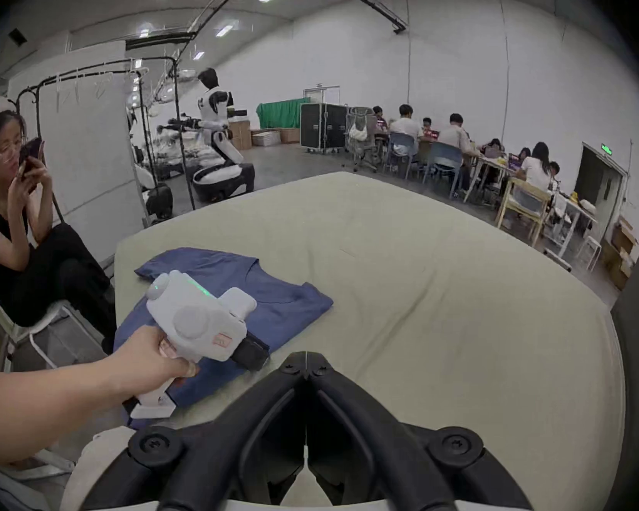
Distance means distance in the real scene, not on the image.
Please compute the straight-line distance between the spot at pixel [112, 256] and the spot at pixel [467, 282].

Roughly 215.0 centimeters.

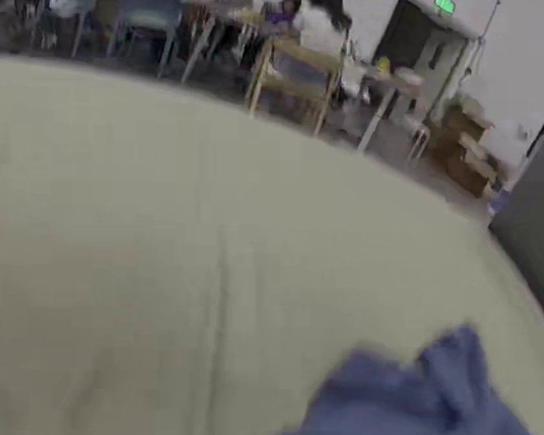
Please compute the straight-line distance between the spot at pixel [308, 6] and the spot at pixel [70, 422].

Roughly 291.7 centimeters.

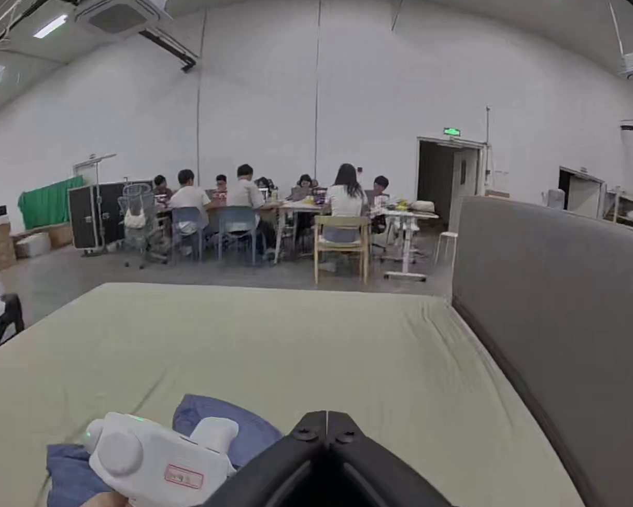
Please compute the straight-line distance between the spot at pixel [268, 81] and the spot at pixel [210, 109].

Roughly 141.5 centimeters.

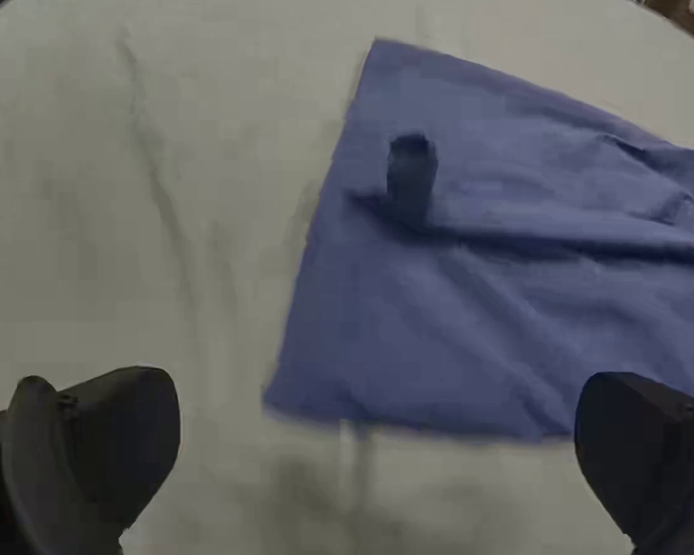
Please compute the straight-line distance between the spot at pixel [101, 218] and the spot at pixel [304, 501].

Roughly 19.6 centimeters.

